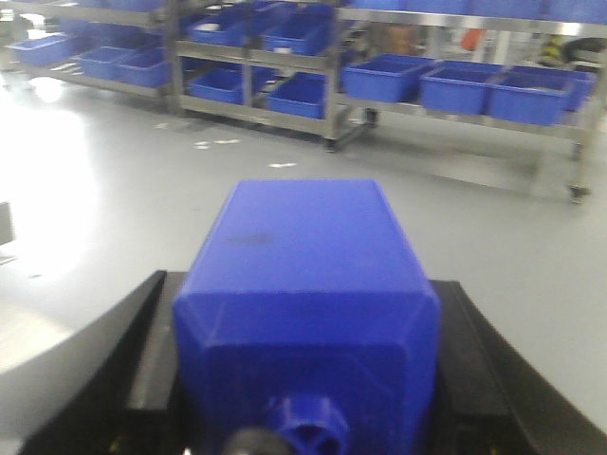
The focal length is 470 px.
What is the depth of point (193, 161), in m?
2.917
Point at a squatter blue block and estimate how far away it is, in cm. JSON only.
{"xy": [303, 237], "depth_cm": 9.9}
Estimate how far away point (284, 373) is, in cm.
7.6
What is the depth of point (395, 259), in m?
0.091
